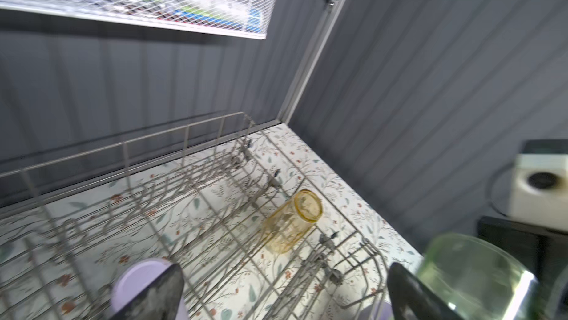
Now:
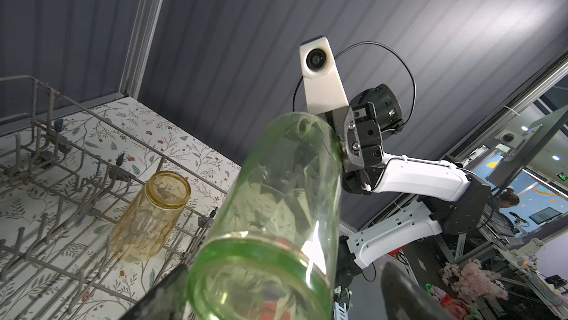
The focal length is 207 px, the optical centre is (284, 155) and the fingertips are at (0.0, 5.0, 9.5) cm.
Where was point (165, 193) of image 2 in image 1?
[302, 207]
